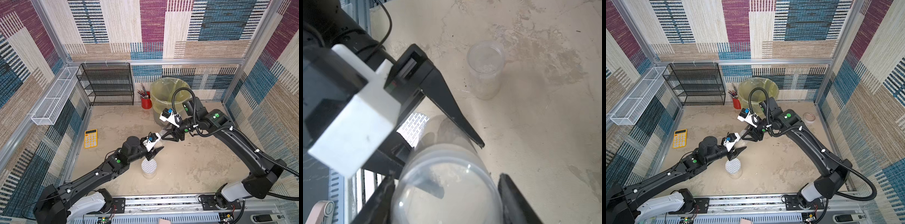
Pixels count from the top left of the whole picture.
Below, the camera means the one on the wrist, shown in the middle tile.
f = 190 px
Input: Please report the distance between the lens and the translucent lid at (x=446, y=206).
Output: Measured from the camera, the translucent lid at (x=446, y=206) is 3.3 inches away.
